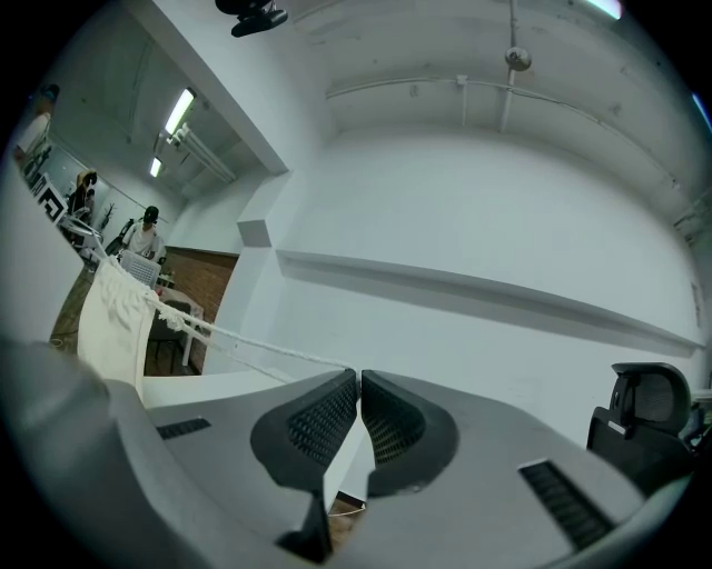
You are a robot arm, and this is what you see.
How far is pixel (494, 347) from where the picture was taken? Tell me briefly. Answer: 707 mm.
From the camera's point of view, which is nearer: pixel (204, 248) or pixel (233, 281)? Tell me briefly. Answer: That's pixel (233, 281).
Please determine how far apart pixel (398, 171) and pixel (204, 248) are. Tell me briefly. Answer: It's about 2550 mm.
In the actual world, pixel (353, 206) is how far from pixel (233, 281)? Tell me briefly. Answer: I get 1142 mm.
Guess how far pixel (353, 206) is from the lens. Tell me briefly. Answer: 1089 mm, roughly.
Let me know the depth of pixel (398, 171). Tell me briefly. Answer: It's roughly 1079 mm from the lens.
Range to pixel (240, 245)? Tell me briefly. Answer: 1456 mm or so.
